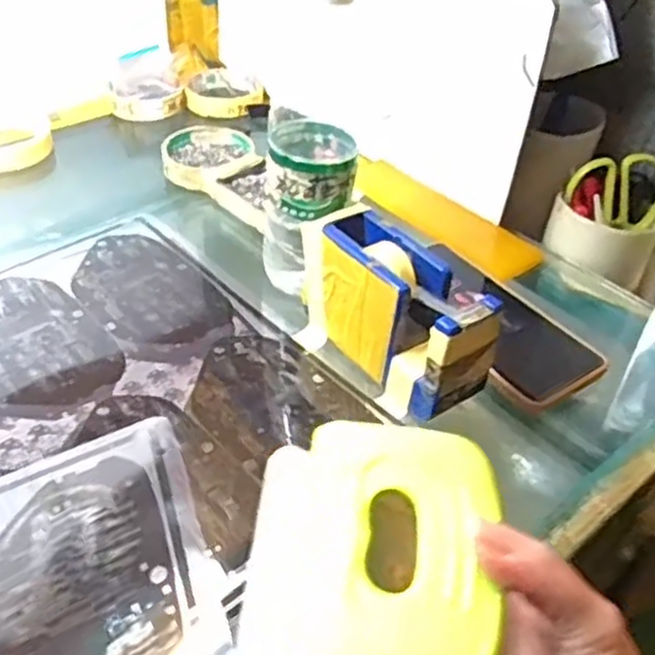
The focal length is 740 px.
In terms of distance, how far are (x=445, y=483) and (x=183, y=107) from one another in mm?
615

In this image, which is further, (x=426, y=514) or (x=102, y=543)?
(x=102, y=543)

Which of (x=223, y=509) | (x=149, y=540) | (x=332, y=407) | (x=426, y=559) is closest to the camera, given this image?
(x=426, y=559)

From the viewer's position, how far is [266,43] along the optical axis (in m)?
0.804

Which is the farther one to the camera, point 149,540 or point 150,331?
point 150,331

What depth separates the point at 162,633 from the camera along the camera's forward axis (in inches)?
11.29

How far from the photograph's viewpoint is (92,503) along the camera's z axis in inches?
13.33

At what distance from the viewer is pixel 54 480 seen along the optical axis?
355mm

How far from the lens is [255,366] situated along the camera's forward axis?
0.490 m

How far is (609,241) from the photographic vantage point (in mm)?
594

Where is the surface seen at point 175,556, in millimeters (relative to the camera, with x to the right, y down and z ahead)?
(-64, 95, 308)

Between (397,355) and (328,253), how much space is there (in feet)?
0.259

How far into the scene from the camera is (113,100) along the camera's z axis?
2.493 feet

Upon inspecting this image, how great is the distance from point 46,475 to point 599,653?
0.252 metres

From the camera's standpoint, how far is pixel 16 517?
1.123 feet

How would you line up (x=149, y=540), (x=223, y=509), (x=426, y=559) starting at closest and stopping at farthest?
(x=426, y=559) → (x=149, y=540) → (x=223, y=509)

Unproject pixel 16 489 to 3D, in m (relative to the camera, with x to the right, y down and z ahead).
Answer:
(-0.152, 0.079, 0.355)

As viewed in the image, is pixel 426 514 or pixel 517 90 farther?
pixel 517 90

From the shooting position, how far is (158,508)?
1.076ft

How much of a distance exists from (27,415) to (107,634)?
192mm

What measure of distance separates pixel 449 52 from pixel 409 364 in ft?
0.998

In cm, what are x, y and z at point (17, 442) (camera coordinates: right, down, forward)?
(-18.2, 6.8, 42.7)

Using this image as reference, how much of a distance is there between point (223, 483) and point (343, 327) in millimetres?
137
